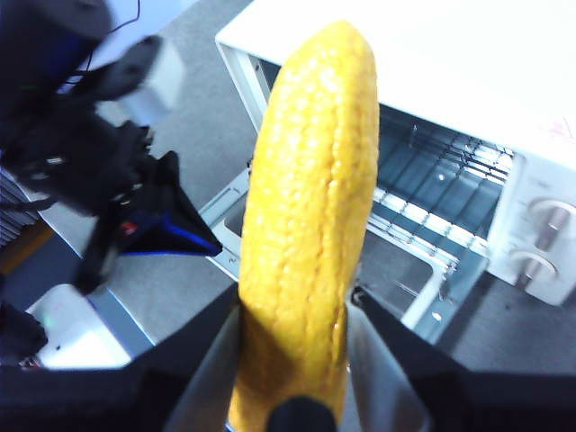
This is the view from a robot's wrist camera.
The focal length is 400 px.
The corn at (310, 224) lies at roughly 10 centimeters from the camera.
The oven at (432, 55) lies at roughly 32 centimeters from the camera.
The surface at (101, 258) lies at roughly 26 centimeters from the camera.
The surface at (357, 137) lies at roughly 10 centimeters from the camera.
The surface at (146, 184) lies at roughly 29 centimeters from the camera.
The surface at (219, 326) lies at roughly 9 centimeters from the camera.
